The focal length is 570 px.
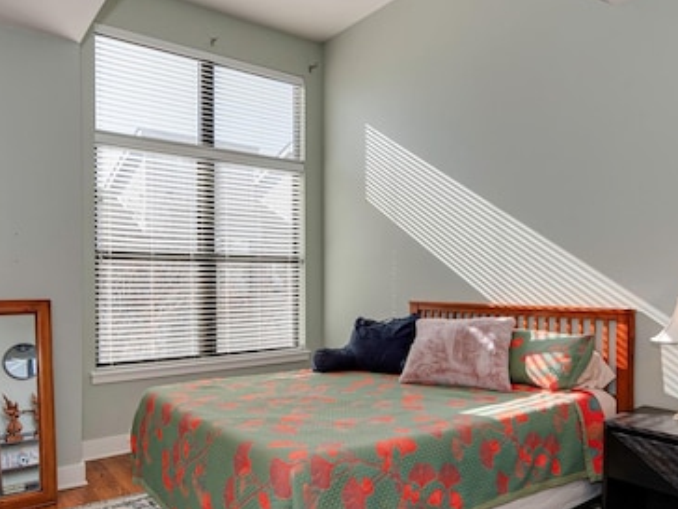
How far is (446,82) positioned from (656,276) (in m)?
1.85

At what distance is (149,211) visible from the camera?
398cm

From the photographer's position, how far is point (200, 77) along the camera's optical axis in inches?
168

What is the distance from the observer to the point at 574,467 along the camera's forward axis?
2.54m

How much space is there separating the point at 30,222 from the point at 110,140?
0.90 metres

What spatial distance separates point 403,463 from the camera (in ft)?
6.21

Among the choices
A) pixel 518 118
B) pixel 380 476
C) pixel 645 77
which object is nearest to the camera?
pixel 380 476

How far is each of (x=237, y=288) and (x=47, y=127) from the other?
1794mm

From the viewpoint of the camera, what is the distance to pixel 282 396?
8.77ft

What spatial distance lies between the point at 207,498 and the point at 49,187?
2.12m

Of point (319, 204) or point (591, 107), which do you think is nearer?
point (591, 107)

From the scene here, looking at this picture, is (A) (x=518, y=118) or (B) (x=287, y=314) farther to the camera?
(B) (x=287, y=314)

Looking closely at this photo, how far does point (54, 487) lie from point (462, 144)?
3.18m

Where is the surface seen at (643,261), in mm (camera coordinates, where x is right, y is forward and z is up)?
(1511, 2905, -44)

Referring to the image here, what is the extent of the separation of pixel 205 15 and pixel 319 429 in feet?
11.3

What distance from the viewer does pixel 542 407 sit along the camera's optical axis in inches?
98.2

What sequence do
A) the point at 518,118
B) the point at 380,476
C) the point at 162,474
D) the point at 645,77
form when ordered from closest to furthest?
1. the point at 380,476
2. the point at 162,474
3. the point at 645,77
4. the point at 518,118

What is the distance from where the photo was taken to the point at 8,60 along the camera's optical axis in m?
3.11

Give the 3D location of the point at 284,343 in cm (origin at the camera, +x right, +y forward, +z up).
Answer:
(-47, 470, -76)

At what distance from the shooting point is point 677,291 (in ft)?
9.11

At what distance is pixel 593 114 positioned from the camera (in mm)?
3142

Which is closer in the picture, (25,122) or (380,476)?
(380,476)

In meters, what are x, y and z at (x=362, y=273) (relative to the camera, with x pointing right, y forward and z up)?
(0.17, 4.50, -0.16)
